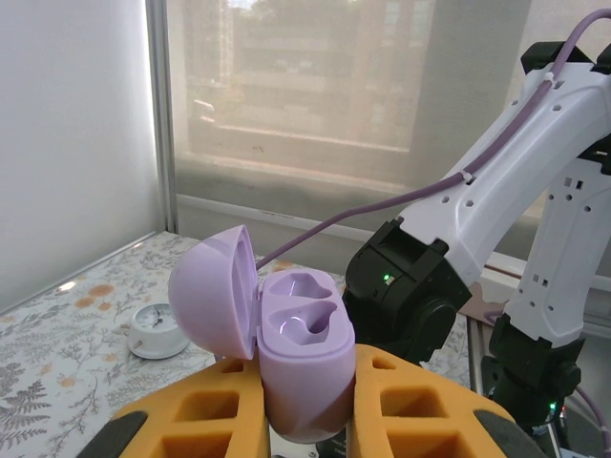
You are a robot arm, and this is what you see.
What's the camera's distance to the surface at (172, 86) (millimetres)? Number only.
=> 865
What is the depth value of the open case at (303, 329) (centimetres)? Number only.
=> 8
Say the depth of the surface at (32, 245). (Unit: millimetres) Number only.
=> 683
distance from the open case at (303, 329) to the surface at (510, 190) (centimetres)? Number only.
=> 25
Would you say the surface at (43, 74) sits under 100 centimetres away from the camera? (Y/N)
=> Y.
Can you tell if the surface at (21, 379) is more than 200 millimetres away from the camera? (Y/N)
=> Y.
